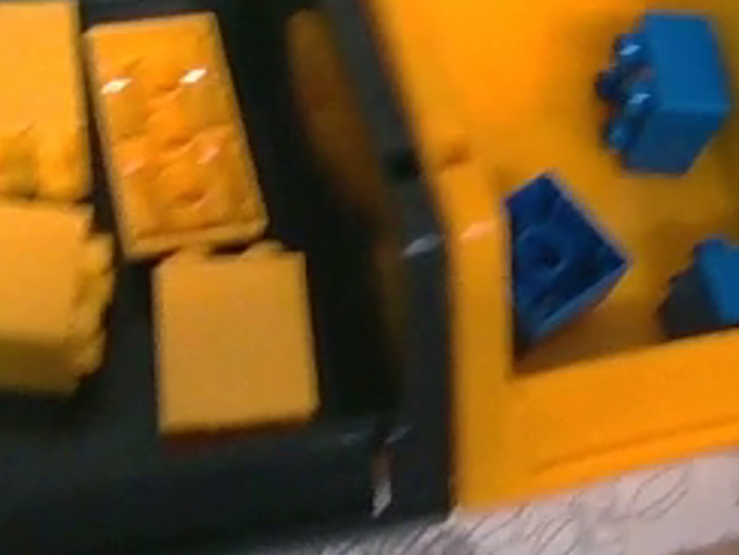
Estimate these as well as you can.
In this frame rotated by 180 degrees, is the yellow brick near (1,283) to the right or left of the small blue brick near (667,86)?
Right.

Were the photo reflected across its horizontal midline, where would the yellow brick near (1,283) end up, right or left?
Left.

